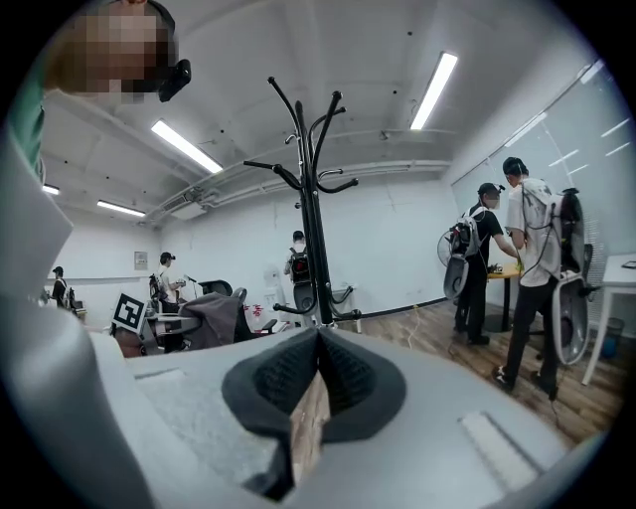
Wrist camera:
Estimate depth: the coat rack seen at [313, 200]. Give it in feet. approx. 1.3 feet
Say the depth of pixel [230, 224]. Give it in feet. approx. 10.5 feet
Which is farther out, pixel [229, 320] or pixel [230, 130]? pixel [230, 130]
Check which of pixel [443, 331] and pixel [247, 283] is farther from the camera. pixel [247, 283]
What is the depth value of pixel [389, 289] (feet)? approx. 9.0 feet
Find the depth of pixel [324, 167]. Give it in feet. approx. 9.4 feet
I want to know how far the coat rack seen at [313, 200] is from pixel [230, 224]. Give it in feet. approx. 11.6 feet
